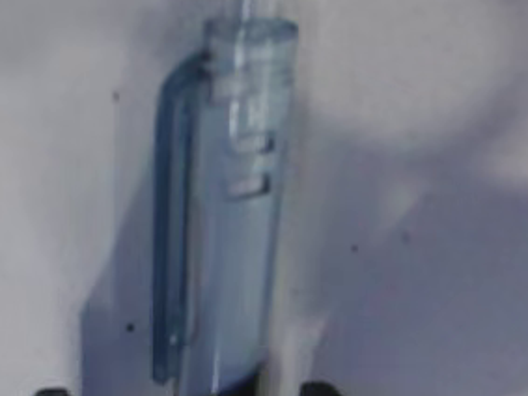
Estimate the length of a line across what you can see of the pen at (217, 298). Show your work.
Physical size ~ 1.5 cm
Edge pixels: (155, 292), (268, 304)
Size in the image = sqrt((268 - 155)**2 + (304 - 292)**2) = 114 px
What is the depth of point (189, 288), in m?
0.11
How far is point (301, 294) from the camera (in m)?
0.12
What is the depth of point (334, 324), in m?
0.12
